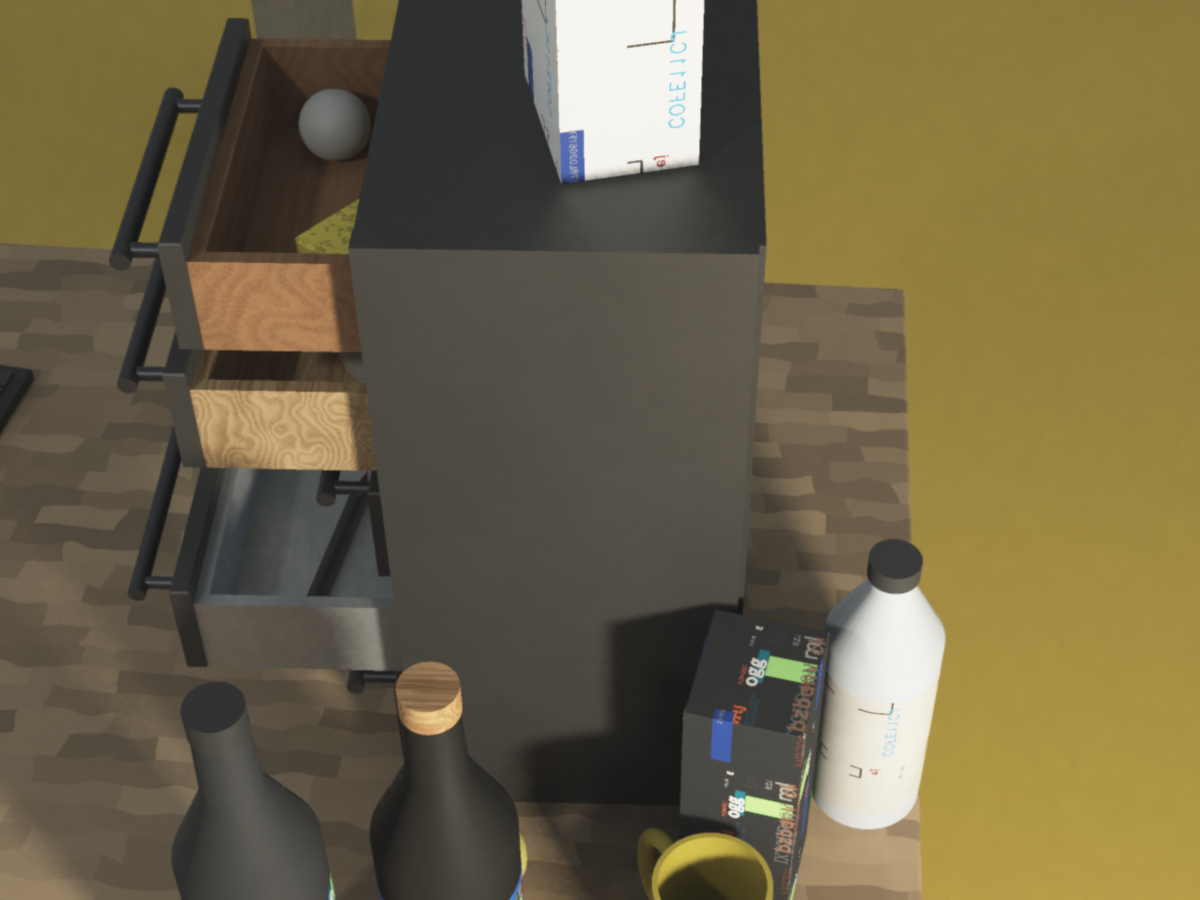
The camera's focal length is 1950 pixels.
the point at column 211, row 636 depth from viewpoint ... 115.7 centimeters
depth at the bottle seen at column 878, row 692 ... 111.4 centimeters
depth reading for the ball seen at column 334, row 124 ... 107.1 centimeters
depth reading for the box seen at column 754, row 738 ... 102.7 centimeters
